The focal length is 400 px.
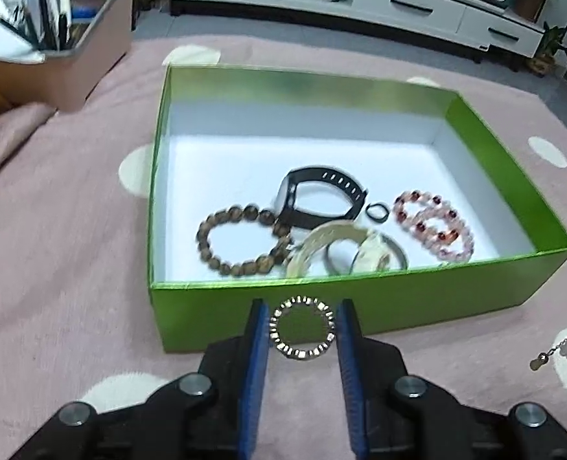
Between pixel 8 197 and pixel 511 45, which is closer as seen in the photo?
pixel 8 197

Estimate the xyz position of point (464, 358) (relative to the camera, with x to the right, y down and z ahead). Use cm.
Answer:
(12.3, 9.0, 24.4)

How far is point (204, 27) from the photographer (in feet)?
5.15

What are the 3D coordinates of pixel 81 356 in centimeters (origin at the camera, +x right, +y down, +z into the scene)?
(-11.8, 7.5, 20.3)

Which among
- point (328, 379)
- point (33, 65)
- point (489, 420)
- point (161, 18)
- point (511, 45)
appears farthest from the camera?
point (511, 45)

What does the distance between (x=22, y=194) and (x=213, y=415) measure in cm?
28.1

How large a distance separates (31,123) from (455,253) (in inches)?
15.39

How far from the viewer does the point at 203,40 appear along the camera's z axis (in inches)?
18.39

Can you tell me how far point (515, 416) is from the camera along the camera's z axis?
65 mm

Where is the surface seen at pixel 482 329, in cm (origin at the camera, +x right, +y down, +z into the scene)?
(14.5, 7.5, 26.1)

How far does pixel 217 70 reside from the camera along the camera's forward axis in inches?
11.77

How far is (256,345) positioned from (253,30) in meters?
1.77

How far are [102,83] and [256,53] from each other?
19.7 centimetres

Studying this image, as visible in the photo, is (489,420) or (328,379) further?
(328,379)

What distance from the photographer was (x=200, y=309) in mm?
181

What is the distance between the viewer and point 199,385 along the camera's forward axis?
81 mm

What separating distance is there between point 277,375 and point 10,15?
41.6cm

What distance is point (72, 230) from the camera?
0.26 meters

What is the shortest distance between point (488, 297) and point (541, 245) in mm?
69

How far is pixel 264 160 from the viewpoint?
341 millimetres

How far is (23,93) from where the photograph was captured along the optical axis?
31.9 cm

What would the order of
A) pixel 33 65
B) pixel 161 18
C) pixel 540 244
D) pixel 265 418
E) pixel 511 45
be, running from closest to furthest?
pixel 265 418 < pixel 540 244 < pixel 33 65 < pixel 161 18 < pixel 511 45

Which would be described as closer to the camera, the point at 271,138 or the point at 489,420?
the point at 489,420
